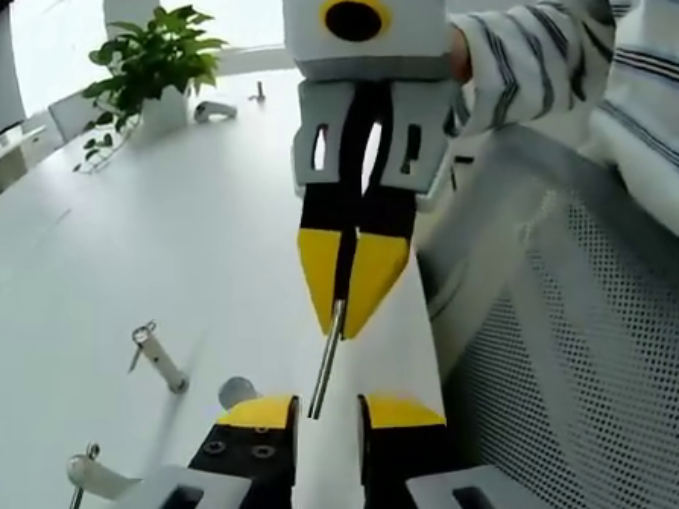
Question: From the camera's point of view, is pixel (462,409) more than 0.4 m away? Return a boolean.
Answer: false

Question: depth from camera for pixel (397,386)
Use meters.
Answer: 0.207 m

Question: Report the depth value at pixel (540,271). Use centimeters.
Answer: 20.2 cm

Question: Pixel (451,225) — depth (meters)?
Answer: 0.284 m

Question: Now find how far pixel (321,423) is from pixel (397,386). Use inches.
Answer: 2.3 in

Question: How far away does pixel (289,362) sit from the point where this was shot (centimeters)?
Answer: 22.3 cm

